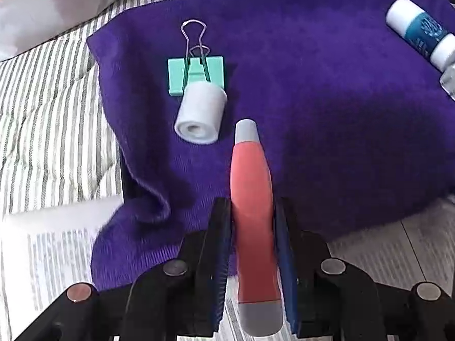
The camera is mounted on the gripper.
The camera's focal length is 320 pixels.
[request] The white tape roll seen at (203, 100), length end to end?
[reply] 4.1 centimetres
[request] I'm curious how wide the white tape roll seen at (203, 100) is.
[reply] 2.7 centimetres
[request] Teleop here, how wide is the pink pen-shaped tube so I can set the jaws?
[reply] 1.3 centimetres
